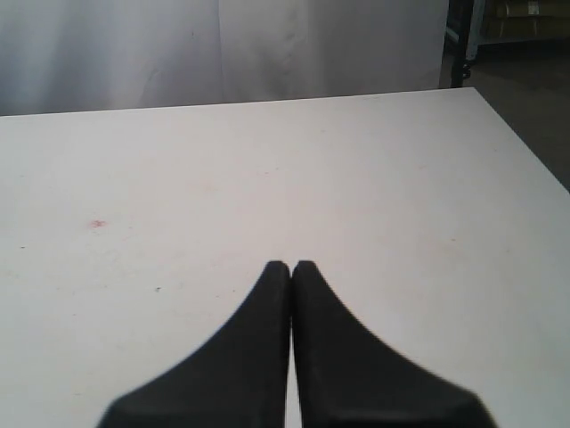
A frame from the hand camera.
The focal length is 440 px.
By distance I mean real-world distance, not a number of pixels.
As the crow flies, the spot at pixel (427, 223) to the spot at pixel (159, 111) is 438 millimeters.
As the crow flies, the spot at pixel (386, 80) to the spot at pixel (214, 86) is 320 millimeters.
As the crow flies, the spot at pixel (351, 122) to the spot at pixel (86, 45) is 496 millimeters.
